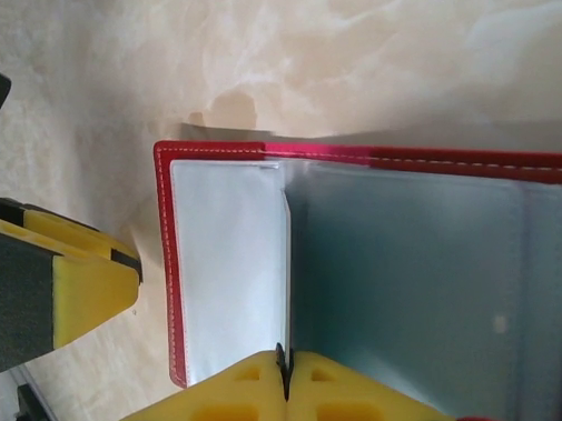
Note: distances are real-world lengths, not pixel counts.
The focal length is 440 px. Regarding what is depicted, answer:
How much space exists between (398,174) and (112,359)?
0.772 ft

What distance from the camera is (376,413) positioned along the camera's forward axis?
0.068 meters

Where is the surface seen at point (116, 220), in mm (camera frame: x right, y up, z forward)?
(-89, -5, 236)

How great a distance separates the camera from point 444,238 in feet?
0.302

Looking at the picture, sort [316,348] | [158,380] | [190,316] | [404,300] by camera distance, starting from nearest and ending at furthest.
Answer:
[404,300] → [316,348] → [190,316] → [158,380]

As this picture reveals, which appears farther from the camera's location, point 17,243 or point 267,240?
point 17,243

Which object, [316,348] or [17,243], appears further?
[17,243]

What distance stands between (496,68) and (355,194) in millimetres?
42

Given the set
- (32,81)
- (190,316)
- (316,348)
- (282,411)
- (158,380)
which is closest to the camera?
(282,411)

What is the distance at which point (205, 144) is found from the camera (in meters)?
0.154

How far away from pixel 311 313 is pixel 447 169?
0.056m

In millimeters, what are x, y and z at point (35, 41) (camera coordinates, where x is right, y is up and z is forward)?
(-171, 118, 304)

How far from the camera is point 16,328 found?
0.157m

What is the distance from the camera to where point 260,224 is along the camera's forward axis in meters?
0.135

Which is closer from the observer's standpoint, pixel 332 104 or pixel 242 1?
pixel 332 104

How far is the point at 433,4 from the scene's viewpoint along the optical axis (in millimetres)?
93

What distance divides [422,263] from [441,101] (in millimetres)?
36

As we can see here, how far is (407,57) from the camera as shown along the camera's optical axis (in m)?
0.099

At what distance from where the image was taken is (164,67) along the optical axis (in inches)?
7.06

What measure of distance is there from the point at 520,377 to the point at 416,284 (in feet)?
0.087

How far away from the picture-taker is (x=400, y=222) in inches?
3.95

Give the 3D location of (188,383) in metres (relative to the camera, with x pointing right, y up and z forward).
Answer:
(-0.037, -0.071, 0.177)
